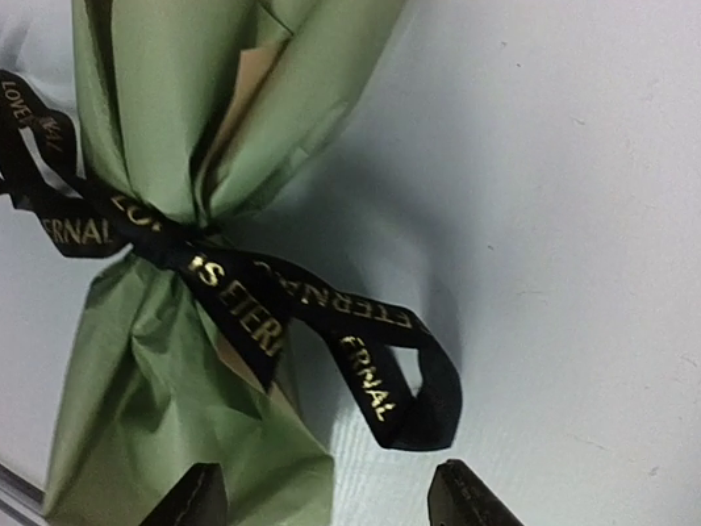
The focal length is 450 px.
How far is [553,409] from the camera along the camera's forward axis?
0.198 metres

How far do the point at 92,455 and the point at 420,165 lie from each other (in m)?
0.190

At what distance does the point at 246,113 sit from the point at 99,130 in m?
0.057

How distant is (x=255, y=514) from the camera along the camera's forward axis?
0.473 ft

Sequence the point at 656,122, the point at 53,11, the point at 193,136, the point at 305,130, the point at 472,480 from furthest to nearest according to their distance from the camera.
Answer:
the point at 53,11, the point at 656,122, the point at 305,130, the point at 193,136, the point at 472,480

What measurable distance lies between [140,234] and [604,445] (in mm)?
235

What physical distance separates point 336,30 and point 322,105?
0.029 meters

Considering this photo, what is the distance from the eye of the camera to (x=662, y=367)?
0.193 meters

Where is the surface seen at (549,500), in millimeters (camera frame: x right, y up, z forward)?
(105, -123, 199)

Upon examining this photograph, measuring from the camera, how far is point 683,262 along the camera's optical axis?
0.628 ft

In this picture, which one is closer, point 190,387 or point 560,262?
point 190,387

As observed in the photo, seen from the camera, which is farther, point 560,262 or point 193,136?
point 560,262

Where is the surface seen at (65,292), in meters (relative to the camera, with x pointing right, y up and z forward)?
(-0.158, -0.017, 0.216)

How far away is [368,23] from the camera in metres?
0.155

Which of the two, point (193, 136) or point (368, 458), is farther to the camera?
point (368, 458)

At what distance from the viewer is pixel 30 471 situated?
223 mm

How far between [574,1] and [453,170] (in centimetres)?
12.0

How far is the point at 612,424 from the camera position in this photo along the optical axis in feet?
0.643

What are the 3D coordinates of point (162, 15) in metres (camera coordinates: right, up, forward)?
(-0.064, 0.085, 0.130)

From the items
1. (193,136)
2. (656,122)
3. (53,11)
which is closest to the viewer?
(193,136)

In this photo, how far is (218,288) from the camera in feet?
0.493

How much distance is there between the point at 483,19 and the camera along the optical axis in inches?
7.77

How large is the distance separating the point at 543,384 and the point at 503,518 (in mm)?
144
